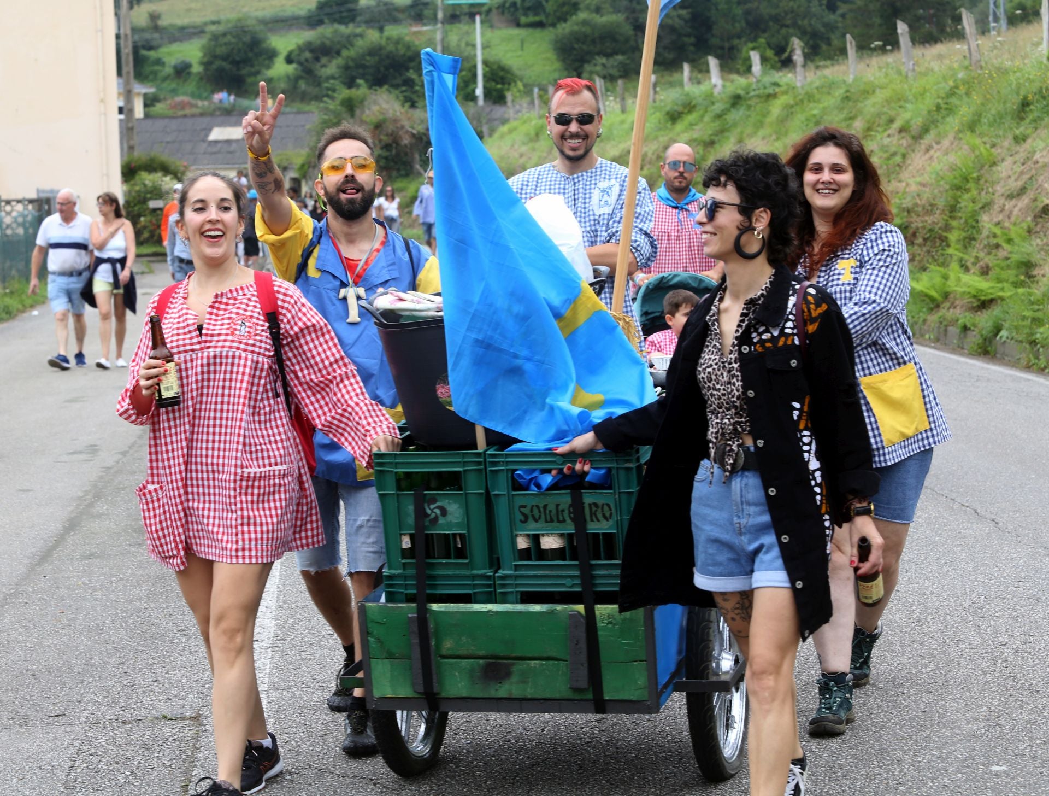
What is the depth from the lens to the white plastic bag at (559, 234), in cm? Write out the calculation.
Opposite edges: (528, 199), (592, 279)
Real span parallel to the image plane ≈ 36.0 cm
Span in the image = √((592 - 528)² + (279 - 199)²) = 102 px
Focal length ≈ 1300 px
Distance from the camera = focal length × real span / span in the image = 1300 × 36.0 / 102 = 458.8 cm
